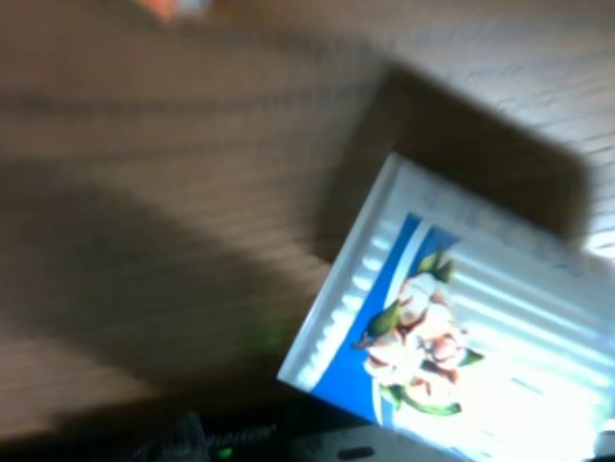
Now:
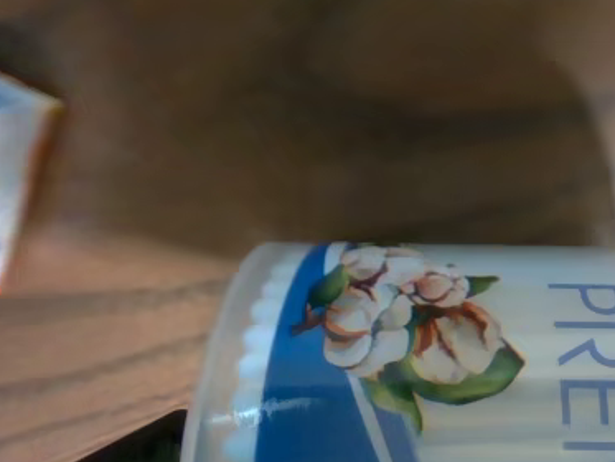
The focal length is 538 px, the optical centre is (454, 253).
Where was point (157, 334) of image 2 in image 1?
[310, 81]
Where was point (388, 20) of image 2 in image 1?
out of view
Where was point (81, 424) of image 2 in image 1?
[232, 151]
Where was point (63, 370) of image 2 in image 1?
[229, 99]
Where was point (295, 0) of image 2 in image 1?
out of view
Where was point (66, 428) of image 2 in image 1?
[219, 151]
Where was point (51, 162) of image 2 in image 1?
out of view
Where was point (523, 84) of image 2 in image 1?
out of view
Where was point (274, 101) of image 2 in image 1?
out of view
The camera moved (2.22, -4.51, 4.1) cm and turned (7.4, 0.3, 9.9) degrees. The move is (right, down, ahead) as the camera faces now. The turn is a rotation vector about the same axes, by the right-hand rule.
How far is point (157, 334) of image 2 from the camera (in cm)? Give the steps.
In image 1: (310, 81)
Lens distortion: small
Without the rotation = (310, 81) rotated by (-7.4, -0.3, -9.9) degrees = (290, 181)
Parallax in y = 181 − 334 = -153 px
Pixels from centre = 181 − 253 = -72 px
Depth = (focal length × move down − pixels from centre × move ahead) / parallax = (538 × (-4.51) − (-72) × 4.1) / (-153) = (-2426.38 − (-295.2)) / (-153) = -2131.18 / (-153) = 13.9 cm
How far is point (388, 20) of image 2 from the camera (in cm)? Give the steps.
In image 1: out of view, so can't triangulate
Depth ≈ 11.3 cm
